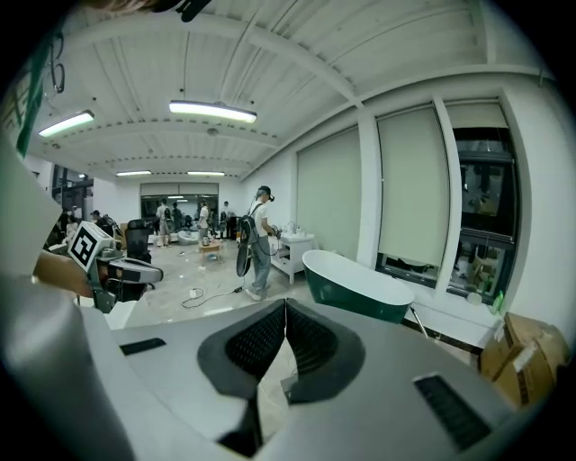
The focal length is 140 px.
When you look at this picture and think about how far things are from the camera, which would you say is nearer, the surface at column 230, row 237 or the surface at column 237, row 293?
surface at column 237, row 293

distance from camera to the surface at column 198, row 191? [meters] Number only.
4.64

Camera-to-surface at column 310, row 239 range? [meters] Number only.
2.23

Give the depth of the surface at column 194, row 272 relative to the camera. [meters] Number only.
2.33

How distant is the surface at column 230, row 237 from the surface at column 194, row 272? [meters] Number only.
3.08

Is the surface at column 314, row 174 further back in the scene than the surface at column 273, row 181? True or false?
false

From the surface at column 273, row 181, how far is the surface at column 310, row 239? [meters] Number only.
1.99

